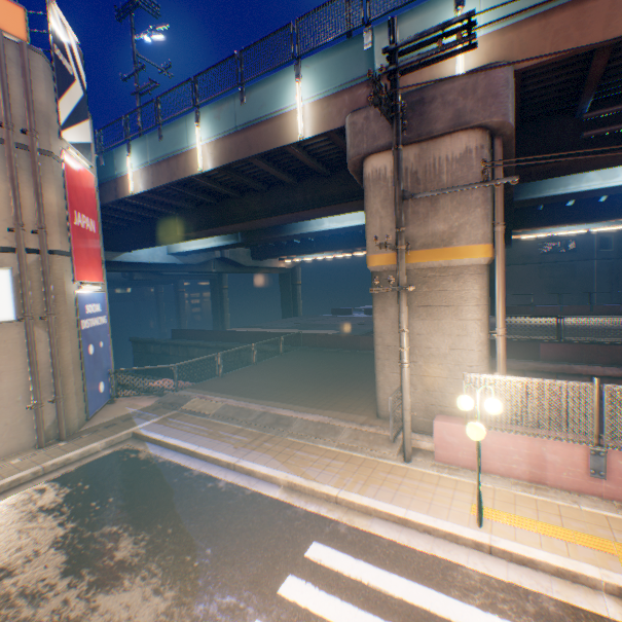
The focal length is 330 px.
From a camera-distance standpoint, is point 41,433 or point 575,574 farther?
point 41,433

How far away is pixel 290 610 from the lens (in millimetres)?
4637

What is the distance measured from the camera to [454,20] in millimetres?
6405

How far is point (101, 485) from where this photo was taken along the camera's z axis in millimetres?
7889

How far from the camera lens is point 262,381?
14.6 meters

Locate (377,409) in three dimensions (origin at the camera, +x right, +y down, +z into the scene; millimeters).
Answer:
(2045, 3013, 10107)

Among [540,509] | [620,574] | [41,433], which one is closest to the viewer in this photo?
[620,574]

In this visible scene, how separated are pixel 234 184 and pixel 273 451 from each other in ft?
41.5

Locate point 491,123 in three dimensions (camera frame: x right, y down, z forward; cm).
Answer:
(432, -447, 782)

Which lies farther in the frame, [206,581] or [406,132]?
[406,132]

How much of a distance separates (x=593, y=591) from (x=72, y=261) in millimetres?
14518

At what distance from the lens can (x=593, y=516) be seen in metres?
5.83

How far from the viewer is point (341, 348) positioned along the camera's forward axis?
20.8 m

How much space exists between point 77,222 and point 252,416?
8996 mm

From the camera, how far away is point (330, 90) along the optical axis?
1059 centimetres

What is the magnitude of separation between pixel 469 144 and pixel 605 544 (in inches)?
327

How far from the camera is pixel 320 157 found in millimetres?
13228

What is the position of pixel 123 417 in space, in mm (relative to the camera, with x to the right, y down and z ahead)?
(-6593, 3761, 11608)

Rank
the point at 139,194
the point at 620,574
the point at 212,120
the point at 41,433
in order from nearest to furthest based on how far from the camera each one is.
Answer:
the point at 620,574 < the point at 41,433 < the point at 212,120 < the point at 139,194

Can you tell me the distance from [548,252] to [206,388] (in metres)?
45.8

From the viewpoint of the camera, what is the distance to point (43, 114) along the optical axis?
9.86 meters

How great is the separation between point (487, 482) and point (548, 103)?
10886mm

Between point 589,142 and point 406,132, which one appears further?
point 589,142
